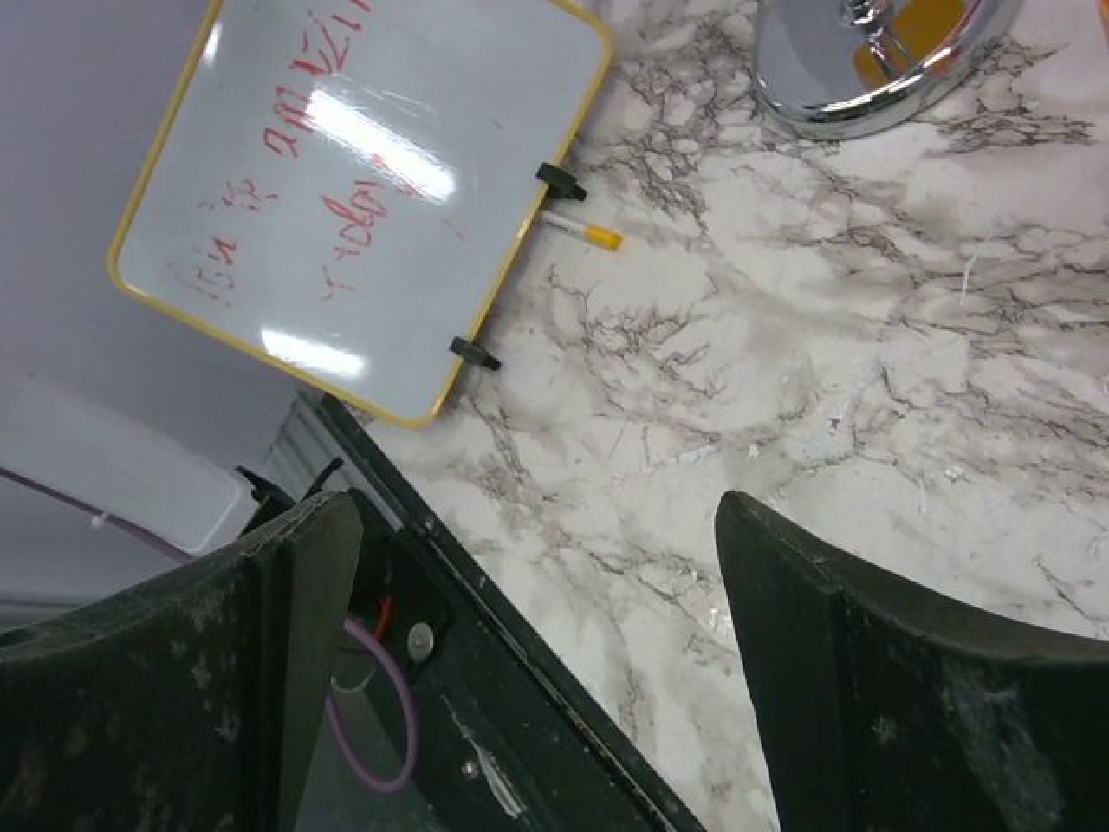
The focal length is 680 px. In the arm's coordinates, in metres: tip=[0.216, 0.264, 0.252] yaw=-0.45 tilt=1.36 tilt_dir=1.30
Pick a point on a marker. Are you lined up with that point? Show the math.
Marker: at (595, 234)
Where the gripper would land if lowered vertically: (888, 619)
Gap right in the picture ≈ -0.142 m
Gap up in the picture ≈ 0.289 m
Picture right, in the arm's axes = (cos(yaw), sin(yaw)) = (cos(-0.45), sin(-0.45)) = (0.900, -0.435)
Picture up, in the arm's axes = (-sin(yaw), cos(yaw)) = (0.435, 0.900)
Move = gap right * picture right + gap up * picture up = -0.142 * (0.900, -0.435) + 0.289 * (0.435, 0.900) = (-0.002, 0.322) m
Target = tip + move = (0.216, 0.264) + (-0.002, 0.322) = (0.214, 0.586) m
Length of the move = sqrt((-0.002)^2 + 0.322^2) = 0.322 m
Lined up (within 0.02 m)? 0.322 >= 0.02, so no
